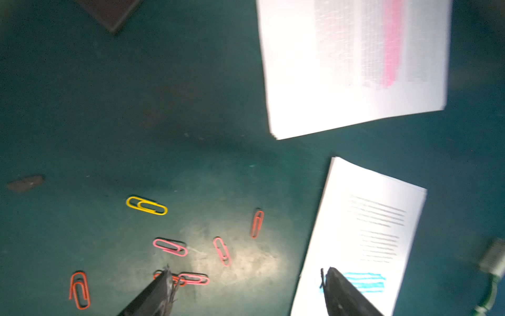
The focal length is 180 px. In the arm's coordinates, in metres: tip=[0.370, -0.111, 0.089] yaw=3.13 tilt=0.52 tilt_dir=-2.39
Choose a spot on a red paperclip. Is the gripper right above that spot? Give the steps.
Red paperclip: pixel (83, 283)
Spot straight below the gripper: (218, 220)
Gap right in the picture ≈ -0.103 m
Gap up in the picture ≈ -0.031 m
Picture right, in the arm's axes = (cos(yaw), sin(yaw)) = (cos(3.13), sin(3.13)) = (-1.000, 0.012)
Picture up, in the arm's axes = (-sin(yaw), cos(yaw)) = (-0.012, -1.000)
Move = gap right × picture right + gap up × picture up = -0.103 × (-1.000, 0.012) + (-0.031) × (-0.012, -1.000) = (0.103, 0.030) m
New position = tip + move = (0.370, -0.111) + (0.103, 0.030) = (0.473, -0.081) m
Distance to move = √(0.103² + 0.030²) = 0.107 m
Lined up (within 0.02 m)? 0.107 ≥ 0.02, so no
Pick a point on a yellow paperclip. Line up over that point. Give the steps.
Yellow paperclip: pixel (144, 201)
Spot straight below the gripper: (218, 220)
Gap right in the picture ≈ -0.058 m
Gap up in the picture ≈ 0.023 m
Picture right, in the arm's axes = (cos(yaw), sin(yaw)) = (cos(3.13), sin(3.13)) = (-1.000, 0.012)
Picture up, in the arm's axes = (-sin(yaw), cos(yaw)) = (-0.012, -1.000)
Move = gap right × picture right + gap up × picture up = -0.058 × (-1.000, 0.012) + 0.023 × (-0.012, -1.000) = (0.058, -0.024) m
New position = tip + move = (0.370, -0.111) + (0.058, -0.024) = (0.428, -0.135) m
Distance to move = √(0.058² + (-0.024)²) = 0.063 m
Lined up to begin with (within 0.02 m)? 0.063 ≥ 0.02, so no
